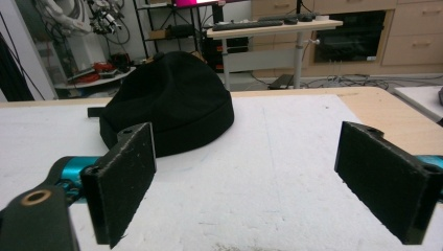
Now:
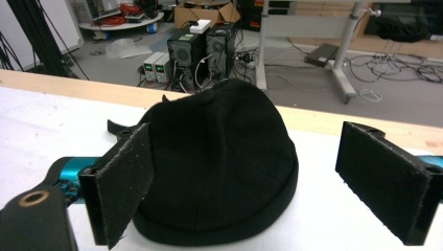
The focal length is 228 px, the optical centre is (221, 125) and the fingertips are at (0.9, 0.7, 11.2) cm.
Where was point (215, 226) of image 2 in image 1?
[170, 126]
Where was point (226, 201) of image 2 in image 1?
[175, 111]
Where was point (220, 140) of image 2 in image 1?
[168, 75]
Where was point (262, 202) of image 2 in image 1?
[203, 113]
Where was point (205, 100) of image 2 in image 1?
[157, 57]
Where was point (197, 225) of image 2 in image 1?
[156, 128]
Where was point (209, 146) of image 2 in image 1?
[162, 84]
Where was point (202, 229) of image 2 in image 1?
[160, 130]
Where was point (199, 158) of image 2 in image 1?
[155, 93]
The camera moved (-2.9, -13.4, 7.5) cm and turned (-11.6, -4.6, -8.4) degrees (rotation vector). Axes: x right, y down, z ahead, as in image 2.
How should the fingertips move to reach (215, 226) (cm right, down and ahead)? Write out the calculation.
Match in image 1: (170, 126)
Lens distortion: small
Without the rotation = (170, 126) rotated by (11.6, 4.6, 8.4) degrees = (192, 73)
Disparity in y = 73 − 226 = -153 px
Pixels from centre = 73 − 125 = -52 px
Depth = (focal length × move down − pixels from centre × move ahead) ÷ disparity = (228 × (-13.4) − (-52) × 7.5) ÷ (-153) = (-3055.2 − (-390)) ÷ (-153) = -2665.2 ÷ (-153) = 17.4 cm
Right of the camera = (x − centre x) × depth ÷ focal length = (215 − 221) × 17.4 ÷ 228 = -0.5 cm
Down from the camera = (y − centre y) × depth ÷ focal length = (226 − 125) × 17.4 ÷ 228 = 7.7 cm
Offset = (right, down, depth) − fingertips = (-0.5, 7.7, 17.4) − (0.9, 0.7, 11.2) = (-1.4, 7.0, 6.2) cm
Between the fingers? no
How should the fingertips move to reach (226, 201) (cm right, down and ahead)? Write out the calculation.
Match in image 1: (175, 111)
Lens distortion: small
Without the rotation = (175, 111) rotated by (11.6, 4.6, 8.4) degrees = (198, 59)
Disparity in y = 59 − 201 = -142 px
Pixels from centre = 59 − 125 = -66 px
Depth = (focal length × move down − pixels from centre × move ahead) ÷ disparity = (228 × (-13.4) − (-66) × 7.5) ÷ (-142) = (-3055.2 − (-495)) ÷ (-142) = -2560.2 ÷ (-142) = 18.0 cm
Right of the camera = (x − centre x) × depth ÷ focal length = (226 − 221) × 18.0 ÷ 228 = 0.4 cm
Down from the camera = (y − centre y) × depth ÷ focal length = (201 − 125) × 18.0 ÷ 228 = 6.0 cm
Offset = (right, down, depth) − fingertips = (0.4, 6.0, 18.0) − (0.9, 0.7, 11.2) = (-0.5, 5.3, 6.8) cm
Between the fingers? no
